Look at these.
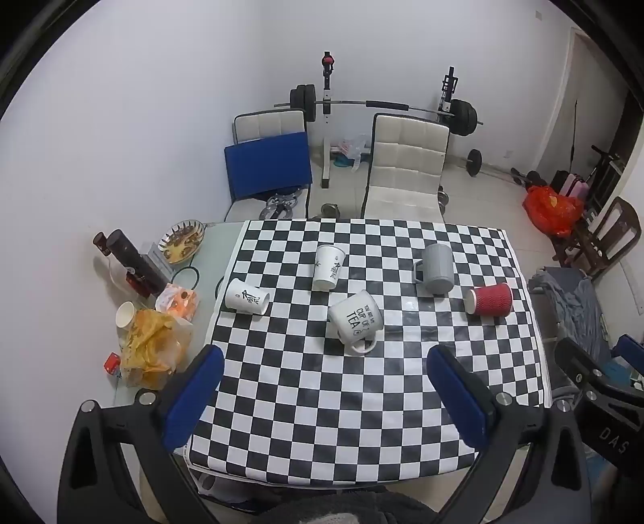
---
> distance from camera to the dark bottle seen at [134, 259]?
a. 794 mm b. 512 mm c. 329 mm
b. 512 mm
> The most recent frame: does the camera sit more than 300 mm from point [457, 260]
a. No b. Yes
b. Yes
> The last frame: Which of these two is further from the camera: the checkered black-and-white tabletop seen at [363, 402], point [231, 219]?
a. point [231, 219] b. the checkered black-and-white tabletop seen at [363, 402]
a. point [231, 219]
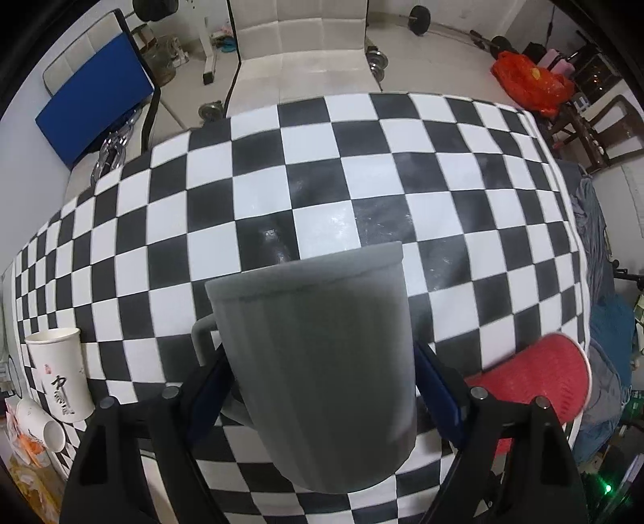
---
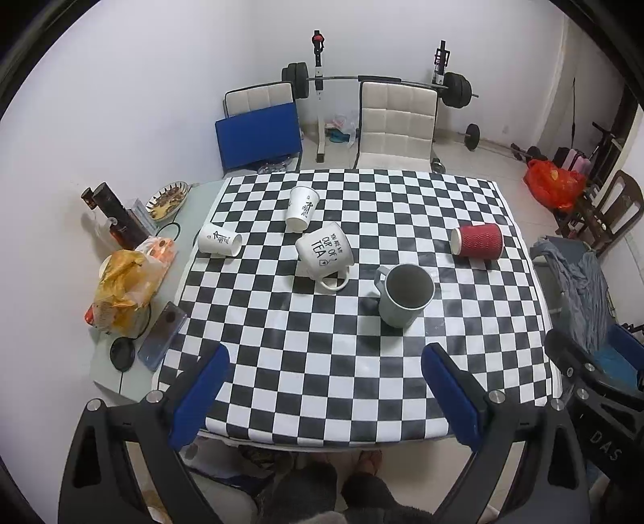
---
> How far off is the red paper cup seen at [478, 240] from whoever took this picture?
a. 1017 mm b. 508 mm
b. 508 mm
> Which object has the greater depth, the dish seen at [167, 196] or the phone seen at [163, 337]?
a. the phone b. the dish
b. the dish
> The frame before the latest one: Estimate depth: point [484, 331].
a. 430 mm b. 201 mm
b. 201 mm
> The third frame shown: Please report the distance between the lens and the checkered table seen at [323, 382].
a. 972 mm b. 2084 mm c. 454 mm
c. 454 mm
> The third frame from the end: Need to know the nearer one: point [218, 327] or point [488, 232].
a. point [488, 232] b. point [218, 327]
b. point [218, 327]
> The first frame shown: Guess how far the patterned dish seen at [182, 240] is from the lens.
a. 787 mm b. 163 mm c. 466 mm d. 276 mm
a. 787 mm
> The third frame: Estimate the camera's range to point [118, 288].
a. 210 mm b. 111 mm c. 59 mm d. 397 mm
d. 397 mm
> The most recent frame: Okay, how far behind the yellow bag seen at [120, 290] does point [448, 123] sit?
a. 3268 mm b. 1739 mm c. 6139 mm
b. 1739 mm
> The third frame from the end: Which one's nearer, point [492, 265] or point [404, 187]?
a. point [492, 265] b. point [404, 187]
a. point [492, 265]
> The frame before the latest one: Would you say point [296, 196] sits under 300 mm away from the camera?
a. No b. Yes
b. Yes
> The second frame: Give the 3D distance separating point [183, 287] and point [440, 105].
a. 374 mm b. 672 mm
a. 374 mm
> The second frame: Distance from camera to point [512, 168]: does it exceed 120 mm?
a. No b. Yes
b. Yes
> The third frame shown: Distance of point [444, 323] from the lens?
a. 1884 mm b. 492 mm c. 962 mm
b. 492 mm
